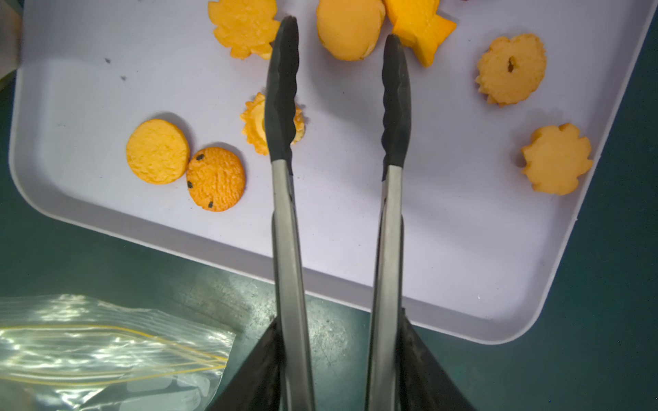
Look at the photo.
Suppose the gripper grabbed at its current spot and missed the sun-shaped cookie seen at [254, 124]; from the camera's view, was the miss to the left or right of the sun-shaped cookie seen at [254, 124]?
right

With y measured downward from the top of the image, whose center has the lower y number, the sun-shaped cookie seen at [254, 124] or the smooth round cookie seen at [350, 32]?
the smooth round cookie

